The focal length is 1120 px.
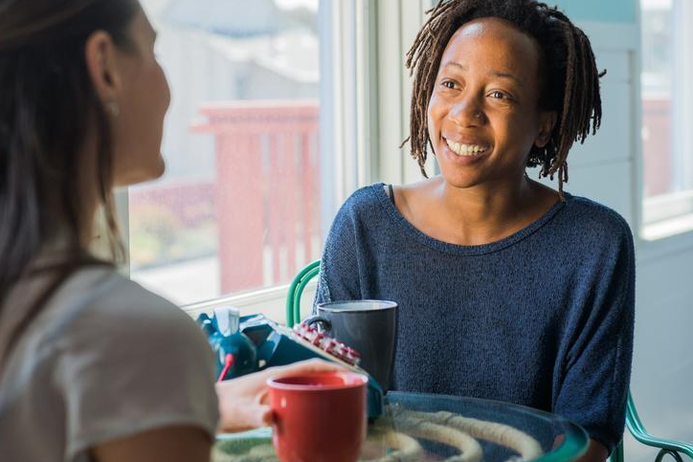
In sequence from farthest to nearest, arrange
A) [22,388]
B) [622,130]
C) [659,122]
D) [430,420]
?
1. [659,122]
2. [622,130]
3. [430,420]
4. [22,388]

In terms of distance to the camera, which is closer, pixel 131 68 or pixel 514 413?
pixel 131 68

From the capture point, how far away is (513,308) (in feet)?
5.21

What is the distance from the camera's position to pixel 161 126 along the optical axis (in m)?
0.89

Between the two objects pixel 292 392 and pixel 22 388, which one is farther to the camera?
pixel 292 392

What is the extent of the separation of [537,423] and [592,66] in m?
0.65

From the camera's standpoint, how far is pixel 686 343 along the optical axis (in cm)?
340

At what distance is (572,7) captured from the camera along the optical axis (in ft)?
9.21

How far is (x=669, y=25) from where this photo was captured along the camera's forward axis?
12.5 feet

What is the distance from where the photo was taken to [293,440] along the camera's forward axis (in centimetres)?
101

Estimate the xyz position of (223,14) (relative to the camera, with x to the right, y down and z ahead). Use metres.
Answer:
(-0.25, -0.44, 2.26)

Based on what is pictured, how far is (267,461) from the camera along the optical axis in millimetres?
1093

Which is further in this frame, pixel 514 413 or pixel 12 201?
pixel 514 413

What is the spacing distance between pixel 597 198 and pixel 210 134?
3.72 ft

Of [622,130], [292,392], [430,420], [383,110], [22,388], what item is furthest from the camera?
[622,130]

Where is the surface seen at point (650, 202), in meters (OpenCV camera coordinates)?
(0.97, -0.09, 3.61)

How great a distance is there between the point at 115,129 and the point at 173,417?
0.71ft

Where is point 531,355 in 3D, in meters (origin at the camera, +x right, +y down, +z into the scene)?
(0.26, 0.17, 1.57)

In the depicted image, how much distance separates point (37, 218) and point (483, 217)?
3.31 feet

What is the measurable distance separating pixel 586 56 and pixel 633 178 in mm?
1514

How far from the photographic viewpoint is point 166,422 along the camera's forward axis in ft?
2.33

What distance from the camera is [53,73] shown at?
740mm

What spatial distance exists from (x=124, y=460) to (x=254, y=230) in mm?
1674
